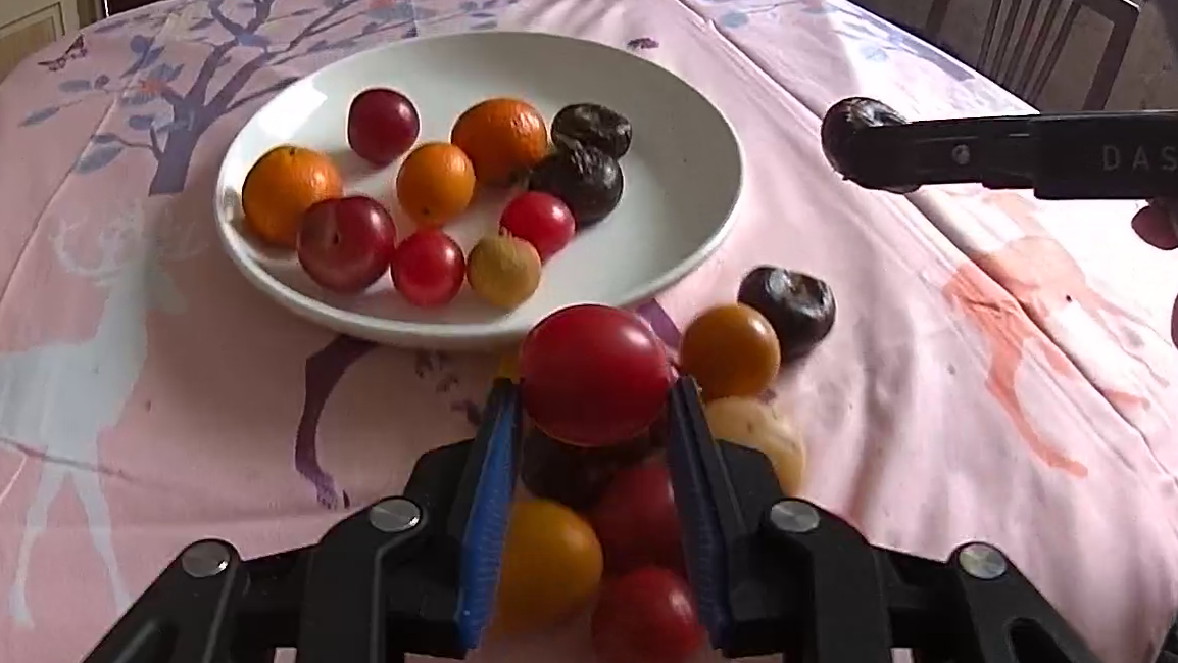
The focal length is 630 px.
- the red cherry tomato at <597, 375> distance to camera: 11.4 centimetres.
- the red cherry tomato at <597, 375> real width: 3.0 centimetres.
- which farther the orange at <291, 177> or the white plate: The white plate.
